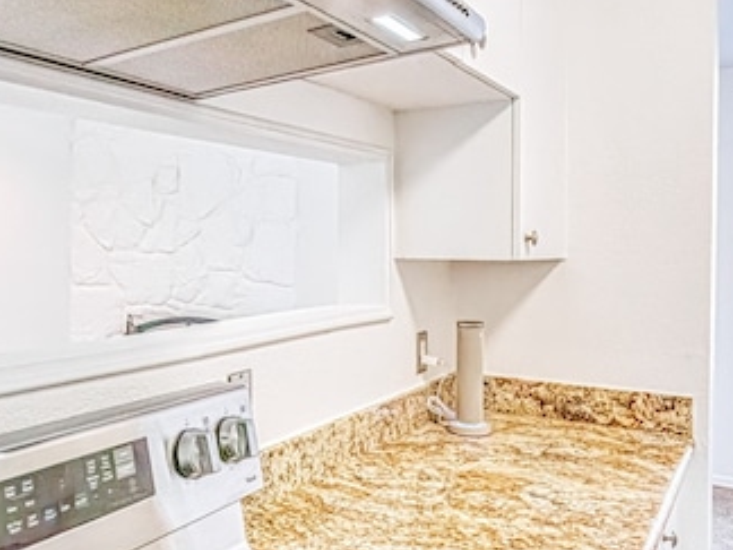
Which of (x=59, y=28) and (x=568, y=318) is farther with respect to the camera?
(x=568, y=318)

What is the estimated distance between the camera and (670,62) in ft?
7.11

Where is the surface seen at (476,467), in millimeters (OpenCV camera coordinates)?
(235, 419, 1737)

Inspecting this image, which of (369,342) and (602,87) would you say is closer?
(369,342)

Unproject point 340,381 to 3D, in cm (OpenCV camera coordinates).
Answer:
(-6, 24, 177)

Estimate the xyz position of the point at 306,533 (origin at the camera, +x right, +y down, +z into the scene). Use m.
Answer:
(-0.10, 0.43, 1.32)

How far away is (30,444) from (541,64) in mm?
1583

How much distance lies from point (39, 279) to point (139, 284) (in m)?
0.32

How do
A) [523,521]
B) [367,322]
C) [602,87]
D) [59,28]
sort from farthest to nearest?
1. [602,87]
2. [367,322]
3. [523,521]
4. [59,28]

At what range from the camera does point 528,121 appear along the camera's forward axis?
193cm

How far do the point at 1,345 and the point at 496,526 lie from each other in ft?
4.24

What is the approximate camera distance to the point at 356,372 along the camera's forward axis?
72.3 inches

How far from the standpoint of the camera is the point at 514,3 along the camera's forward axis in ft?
5.95

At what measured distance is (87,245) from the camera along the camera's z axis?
217 centimetres

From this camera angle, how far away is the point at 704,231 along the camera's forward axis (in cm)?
212

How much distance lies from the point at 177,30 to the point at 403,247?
114cm

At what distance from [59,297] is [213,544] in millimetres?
1172

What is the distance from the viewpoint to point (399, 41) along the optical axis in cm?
102

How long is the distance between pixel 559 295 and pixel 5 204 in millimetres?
1504

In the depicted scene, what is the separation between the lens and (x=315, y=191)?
2.22 m

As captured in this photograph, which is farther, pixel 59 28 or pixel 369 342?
pixel 369 342

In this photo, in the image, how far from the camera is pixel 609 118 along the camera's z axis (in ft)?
7.32

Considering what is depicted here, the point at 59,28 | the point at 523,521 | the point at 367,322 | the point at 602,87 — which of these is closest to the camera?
the point at 59,28
